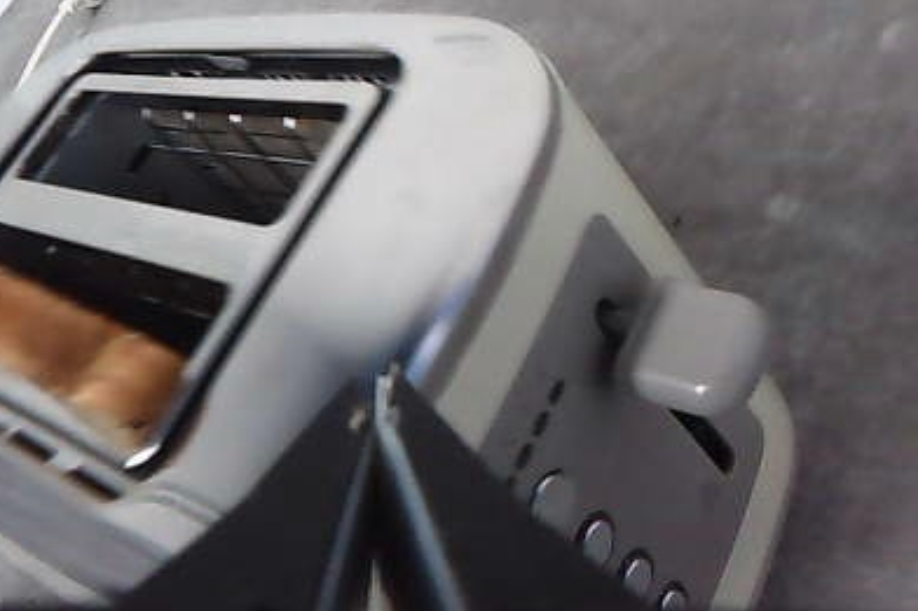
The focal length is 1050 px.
Query: I'd like to know the width of the grey lever button.
Result: Approximately 0.028 m.
Query: From where this photo was taken, how far away is the grey lever button?
Result: Maybe 0.216 m.
